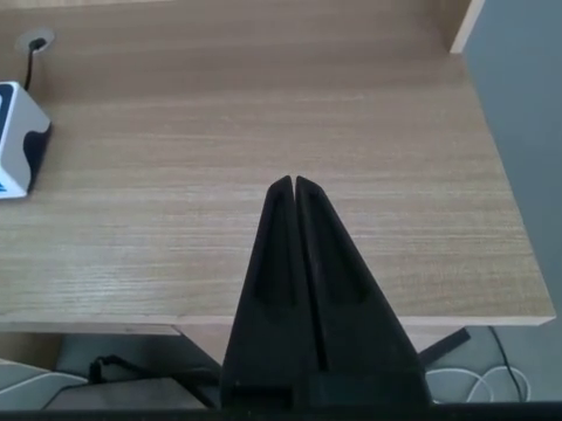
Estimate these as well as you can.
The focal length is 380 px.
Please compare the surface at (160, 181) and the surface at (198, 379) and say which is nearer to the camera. surface at (160, 181)
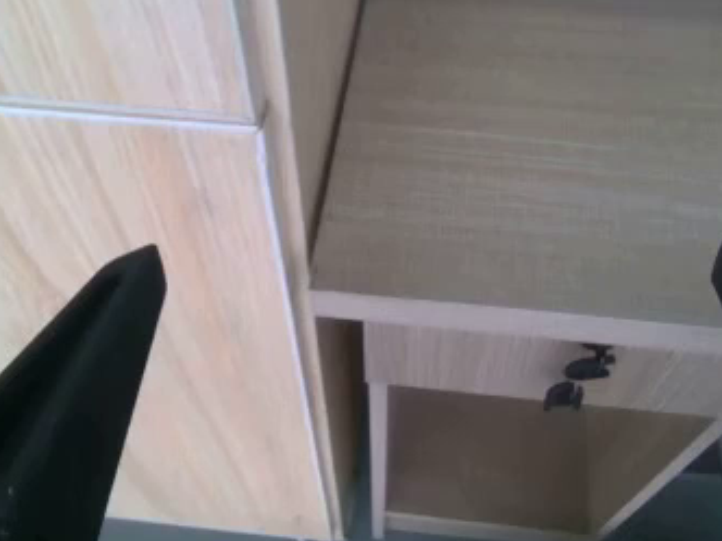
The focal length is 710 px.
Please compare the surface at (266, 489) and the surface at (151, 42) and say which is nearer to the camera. surface at (151, 42)
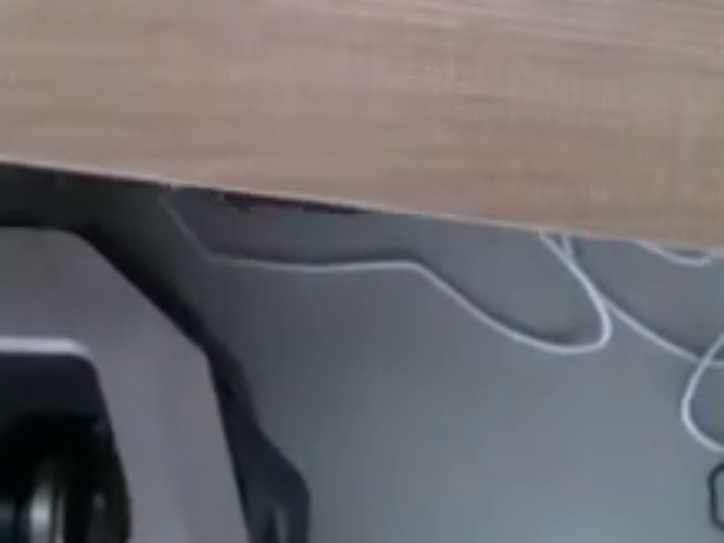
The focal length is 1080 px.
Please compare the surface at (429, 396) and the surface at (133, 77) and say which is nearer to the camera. surface at (133, 77)
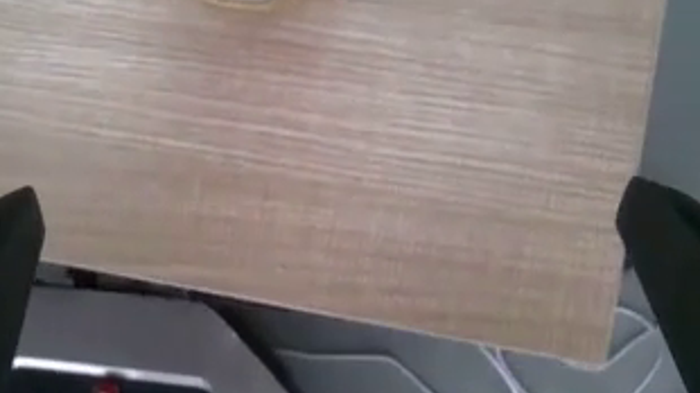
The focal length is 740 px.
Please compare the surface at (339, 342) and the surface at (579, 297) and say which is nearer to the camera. surface at (579, 297)
